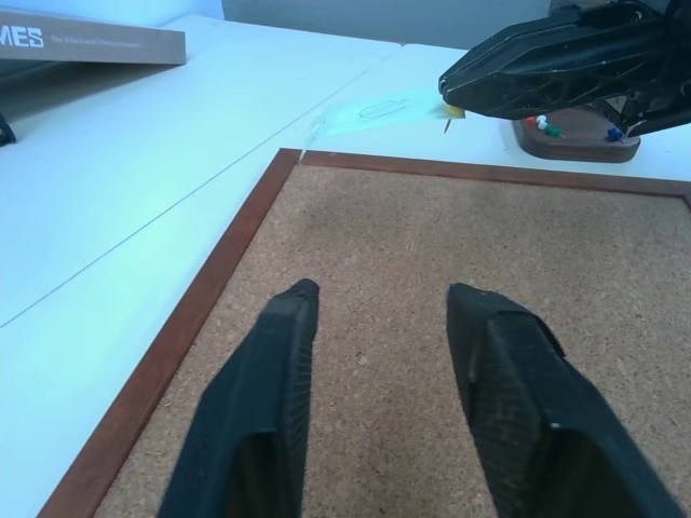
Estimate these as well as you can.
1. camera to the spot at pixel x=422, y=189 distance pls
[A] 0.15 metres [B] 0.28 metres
B
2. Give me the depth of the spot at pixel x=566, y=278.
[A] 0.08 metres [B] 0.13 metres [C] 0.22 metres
C
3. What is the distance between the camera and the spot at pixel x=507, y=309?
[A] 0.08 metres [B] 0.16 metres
A
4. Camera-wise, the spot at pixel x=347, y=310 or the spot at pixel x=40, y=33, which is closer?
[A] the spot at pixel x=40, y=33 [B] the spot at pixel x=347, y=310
B
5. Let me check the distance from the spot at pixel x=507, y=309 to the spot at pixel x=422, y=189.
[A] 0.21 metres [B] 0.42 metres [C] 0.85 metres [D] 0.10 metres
A
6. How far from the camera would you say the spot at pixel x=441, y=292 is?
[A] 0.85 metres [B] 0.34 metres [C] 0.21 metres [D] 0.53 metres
C
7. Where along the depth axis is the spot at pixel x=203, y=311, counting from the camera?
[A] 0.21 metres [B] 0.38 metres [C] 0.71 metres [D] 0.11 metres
A
